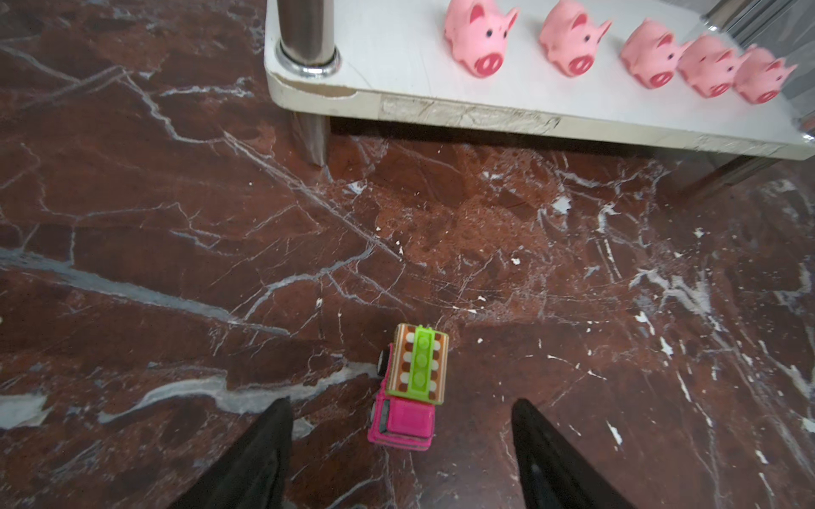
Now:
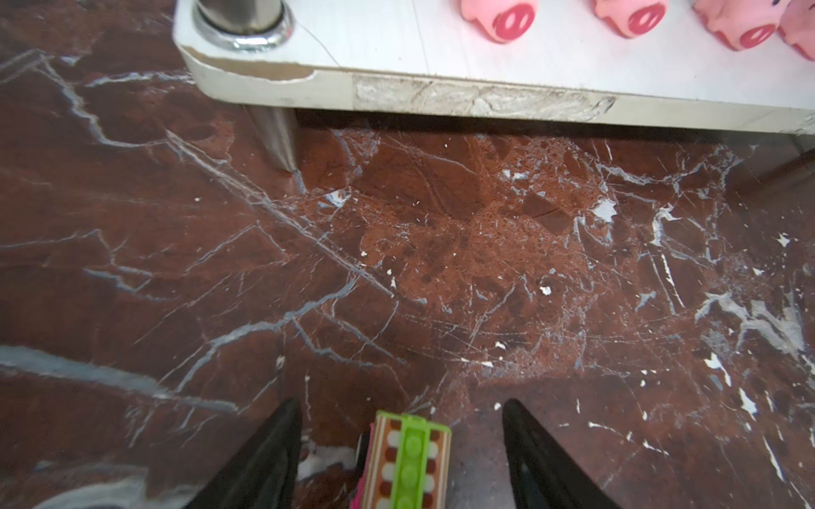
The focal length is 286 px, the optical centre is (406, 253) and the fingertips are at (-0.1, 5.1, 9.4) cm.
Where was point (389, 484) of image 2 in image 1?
[408, 364]
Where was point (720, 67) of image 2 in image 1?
[638, 100]
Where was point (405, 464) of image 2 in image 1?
[419, 353]
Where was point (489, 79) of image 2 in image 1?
[472, 102]
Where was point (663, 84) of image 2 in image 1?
[595, 109]
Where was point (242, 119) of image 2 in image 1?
[281, 125]
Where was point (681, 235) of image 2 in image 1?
[620, 226]
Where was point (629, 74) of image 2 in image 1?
[570, 102]
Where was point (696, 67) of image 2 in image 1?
[621, 100]
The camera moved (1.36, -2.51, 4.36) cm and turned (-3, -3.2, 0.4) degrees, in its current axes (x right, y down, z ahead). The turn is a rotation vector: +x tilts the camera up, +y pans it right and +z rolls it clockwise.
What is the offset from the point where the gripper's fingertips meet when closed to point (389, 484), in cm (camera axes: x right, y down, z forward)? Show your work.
In image 1: (408, 364)
Lens distortion: small
Without the rotation = (408, 364) rotated by (3, 3.2, -0.4) degrees = (425, 347)
Shift in y = 347 - 484 = -137 px
Pixels from centre = 347 - 253 = 94 px
Depth = (focal length * move down - pixels from centre * move ahead) / shift = (286 * (-2.51) - 94 * 4.36) / (-137) = (-717.86 - 409.84) / (-137) = -1127.7 / (-137) = 8.2 cm
Right of the camera: about -0.5 cm
Down from the camera: about 6.3 cm
From the fingertips = (right, down, depth) - fingertips = (-0.5, 6.3, 8.2) - (-0.1, 5.1, 9.4) = (-0.4, 1.2, -1.2) cm
Between the fingers? yes
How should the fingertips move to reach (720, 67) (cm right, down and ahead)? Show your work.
In image 1: (638, 100)
Lens distortion: small
Without the rotation = (638, 100) rotated by (3, 3.2, -0.4) degrees = (673, 70)
Shift in x = 673 - 720 = -47 px
Pixels from centre = 673 - 406 = 267 px
Depth = (focal length * move right - pixels from centre * move ahead) / shift = (286 * 1.36 - 267 * 4.36) / (-47) = (388.96 - 1164.12) / (-47) = -775.16 / (-47) = 16.5 cm
Right of the camera: about 18.2 cm
Down from the camera: about -10.1 cm
From the fingertips = (right, down, depth) - fingertips = (18.2, -10.1, 16.5) - (-0.1, 5.1, 9.4) = (18.3, -15.2, 7.1) cm
Between the fingers? no
